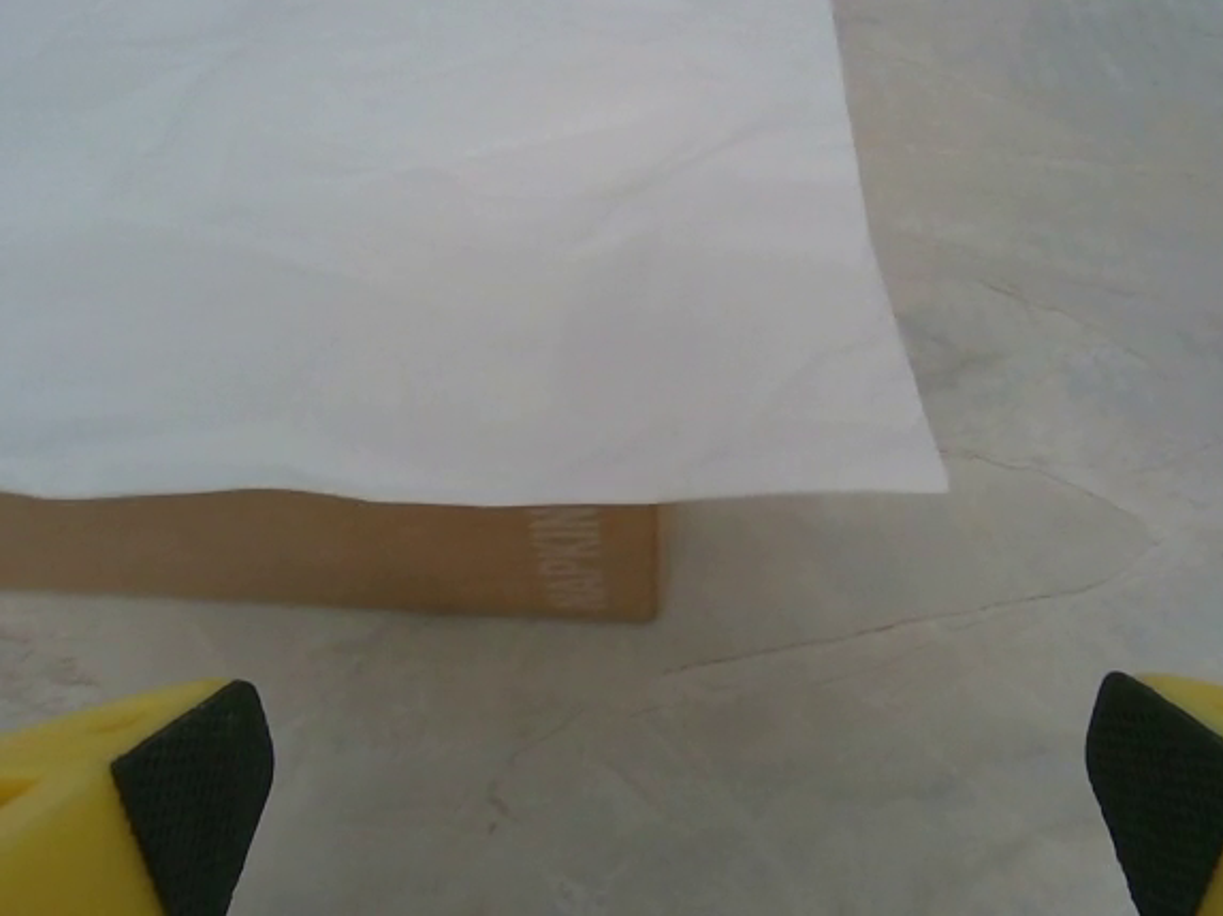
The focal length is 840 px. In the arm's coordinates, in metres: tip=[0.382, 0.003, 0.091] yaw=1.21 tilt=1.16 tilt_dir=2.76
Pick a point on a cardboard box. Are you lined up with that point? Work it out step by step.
Cardboard box: at (321, 554)
Spot straight below the gripper: (659, 871)
Error right in the picture ≈ -0.065 m
Error up in the picture ≈ 0.047 m
Picture right, in the arm's axes = (cos(yaw), sin(yaw)) = (cos(1.21), sin(1.21)) = (0.353, 0.936)
Picture up, in the arm's axes = (-sin(yaw), cos(yaw)) = (-0.936, 0.353)
Move = error right · picture right + error up · picture up = -0.065 · (0.353, 0.936) + 0.047 · (-0.936, 0.353) = (-0.067, -0.044) m
New position = tip + move = (0.382, 0.003) + (-0.067, -0.044) = (0.315, -0.041) m
Length of the move = √((-0.067)² + (-0.044)²) = 0.080 m
Lined up (within 0.02 m)? 0.080 ≥ 0.02, so no
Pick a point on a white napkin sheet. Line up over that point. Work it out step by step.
White napkin sheet: at (427, 191)
Spot straight below the gripper: (659, 871)
Error right in the picture ≈ -0.049 m
Error up in the picture ≈ 0.108 m
Picture right, in the arm's axes = (cos(yaw), sin(yaw)) = (cos(1.21), sin(1.21)) = (0.353, 0.936)
Picture up, in the arm's axes = (-sin(yaw), cos(yaw)) = (-0.936, 0.353)
Move = error right · picture right + error up · picture up = -0.049 · (0.353, 0.936) + 0.108 · (-0.936, 0.353) = (-0.118, -0.008) m
New position = tip + move = (0.382, 0.003) + (-0.118, -0.008) = (0.264, -0.005) m
Length of the move = √((-0.118)² + (-0.008)²) = 0.118 m
Lined up before moving (within 0.02 m)? 0.118 ≥ 0.02, so no
